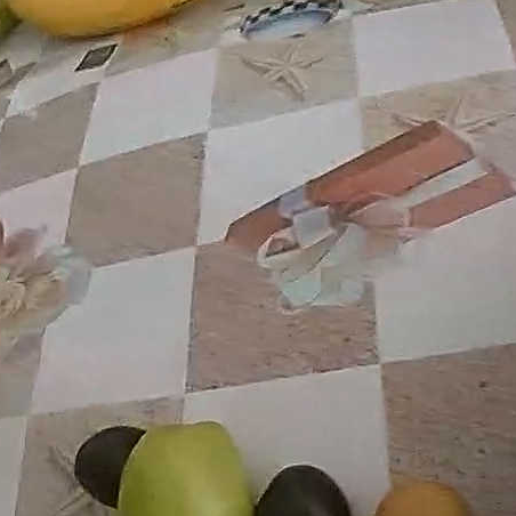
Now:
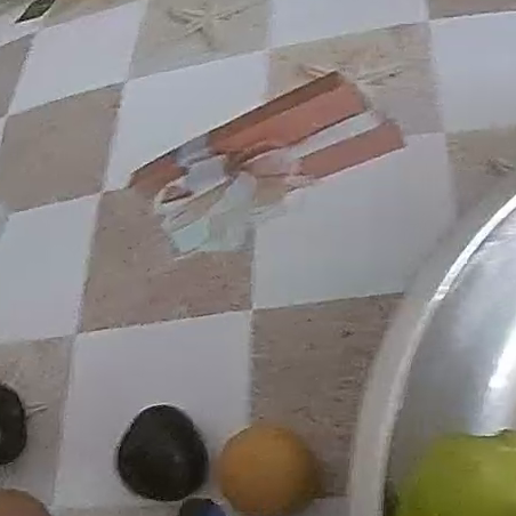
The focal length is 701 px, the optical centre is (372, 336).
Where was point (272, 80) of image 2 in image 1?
[367, 129]
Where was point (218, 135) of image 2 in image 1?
[318, 186]
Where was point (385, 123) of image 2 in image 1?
[492, 172]
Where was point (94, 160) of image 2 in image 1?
[182, 212]
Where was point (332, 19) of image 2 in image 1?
[420, 68]
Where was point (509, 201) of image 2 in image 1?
out of view
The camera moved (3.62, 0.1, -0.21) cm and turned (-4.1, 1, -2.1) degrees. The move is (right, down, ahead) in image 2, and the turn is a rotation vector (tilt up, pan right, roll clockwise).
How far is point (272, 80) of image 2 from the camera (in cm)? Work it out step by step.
Same point in image 1: (367, 129)
Lens distortion: too large to triangulate
Estimated depth ≈ 26.2 cm
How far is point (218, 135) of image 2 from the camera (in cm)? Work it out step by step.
Same point in image 1: (318, 186)
Lens distortion: too large to triangulate
Estimated depth ≈ 25.4 cm
